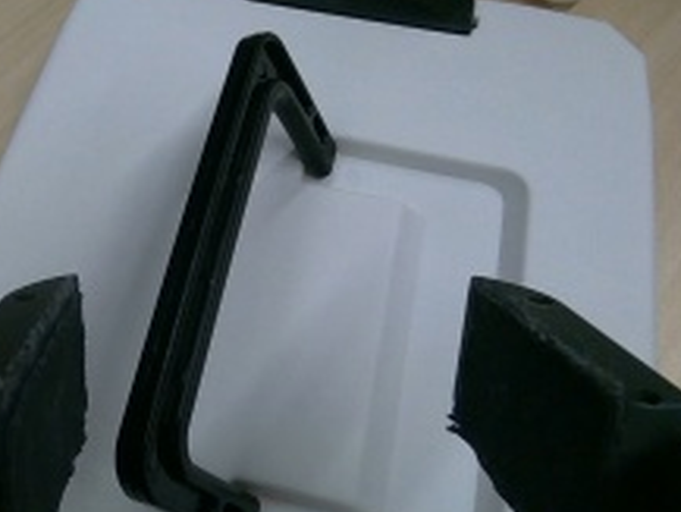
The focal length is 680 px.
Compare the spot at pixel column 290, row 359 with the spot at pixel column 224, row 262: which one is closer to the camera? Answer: The spot at pixel column 224, row 262
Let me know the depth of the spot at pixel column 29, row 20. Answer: 0.233m
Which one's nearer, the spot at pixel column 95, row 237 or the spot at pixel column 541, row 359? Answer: The spot at pixel column 541, row 359
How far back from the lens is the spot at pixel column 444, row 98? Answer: 0.204m
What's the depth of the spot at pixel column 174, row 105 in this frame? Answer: 0.193m
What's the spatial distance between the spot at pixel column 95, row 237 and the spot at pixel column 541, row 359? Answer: 0.123m
